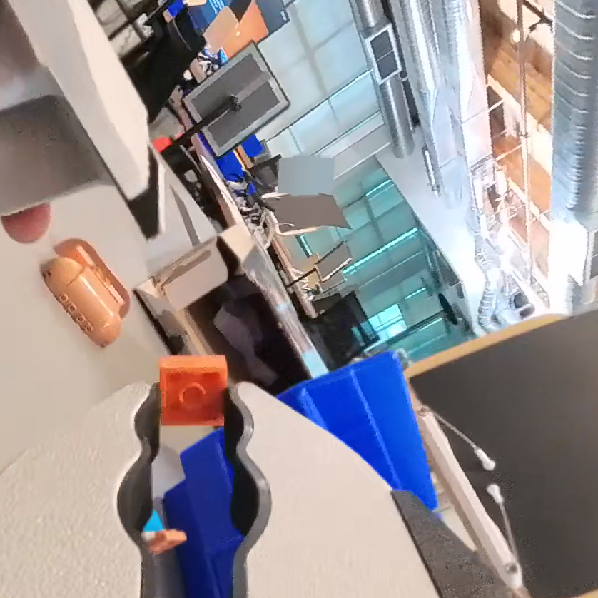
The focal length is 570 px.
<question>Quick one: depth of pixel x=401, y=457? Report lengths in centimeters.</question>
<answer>Roughly 39.7 cm from the viewpoint.</answer>
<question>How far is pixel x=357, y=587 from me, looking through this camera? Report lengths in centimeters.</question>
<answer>The camera is 7.4 cm from pixel x=357, y=587.</answer>
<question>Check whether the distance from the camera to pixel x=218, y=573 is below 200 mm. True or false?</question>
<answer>false</answer>
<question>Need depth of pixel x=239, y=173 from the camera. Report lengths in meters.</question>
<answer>It's roughly 3.347 m from the lens.</answer>
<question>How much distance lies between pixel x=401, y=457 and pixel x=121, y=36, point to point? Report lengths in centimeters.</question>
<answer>510.7 cm or so.</answer>
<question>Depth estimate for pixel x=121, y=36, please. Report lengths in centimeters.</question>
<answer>That's 483.0 cm.</answer>
